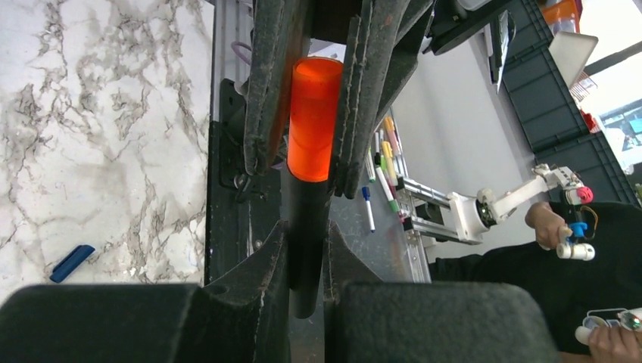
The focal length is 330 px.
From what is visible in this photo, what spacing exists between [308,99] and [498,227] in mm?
2244

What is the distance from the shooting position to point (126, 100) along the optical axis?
425 mm

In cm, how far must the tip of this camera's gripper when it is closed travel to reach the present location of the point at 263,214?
38.0

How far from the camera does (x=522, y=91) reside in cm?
212.2

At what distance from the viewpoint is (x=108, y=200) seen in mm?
369

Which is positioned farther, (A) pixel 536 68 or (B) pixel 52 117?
(A) pixel 536 68

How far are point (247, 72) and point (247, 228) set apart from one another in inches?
11.83

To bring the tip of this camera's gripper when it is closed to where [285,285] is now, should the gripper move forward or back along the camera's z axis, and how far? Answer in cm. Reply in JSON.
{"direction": "back", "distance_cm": 4.4}

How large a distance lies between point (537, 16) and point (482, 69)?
43.8 centimetres

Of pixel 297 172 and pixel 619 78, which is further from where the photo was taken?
pixel 619 78

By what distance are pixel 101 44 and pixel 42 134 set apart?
0.156m

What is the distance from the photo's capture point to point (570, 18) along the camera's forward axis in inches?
82.60

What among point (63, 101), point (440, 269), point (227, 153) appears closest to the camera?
point (63, 101)

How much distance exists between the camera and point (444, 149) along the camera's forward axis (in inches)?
98.83

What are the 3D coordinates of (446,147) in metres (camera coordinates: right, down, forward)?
(0.932, -0.292, 2.500)

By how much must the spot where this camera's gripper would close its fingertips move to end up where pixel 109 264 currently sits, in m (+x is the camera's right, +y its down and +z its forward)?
(-0.223, 0.066, 0.199)

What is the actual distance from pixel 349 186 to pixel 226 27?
0.641 metres

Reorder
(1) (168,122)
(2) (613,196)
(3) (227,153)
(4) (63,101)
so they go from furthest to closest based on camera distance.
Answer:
(2) (613,196)
(3) (227,153)
(1) (168,122)
(4) (63,101)

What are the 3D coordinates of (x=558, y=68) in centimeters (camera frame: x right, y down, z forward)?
(144.6, -72.2, 200.4)

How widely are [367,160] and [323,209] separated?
2.255 feet

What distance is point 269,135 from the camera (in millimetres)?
76

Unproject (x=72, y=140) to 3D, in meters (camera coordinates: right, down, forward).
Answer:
(-0.282, -0.050, 0.364)

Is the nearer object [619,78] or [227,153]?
[227,153]

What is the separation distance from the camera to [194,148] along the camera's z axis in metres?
0.473

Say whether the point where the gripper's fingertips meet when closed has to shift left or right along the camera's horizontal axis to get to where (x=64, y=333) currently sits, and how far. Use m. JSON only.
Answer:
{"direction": "left", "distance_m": 0.018}

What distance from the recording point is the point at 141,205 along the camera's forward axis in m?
0.392

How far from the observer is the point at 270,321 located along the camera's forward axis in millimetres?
75
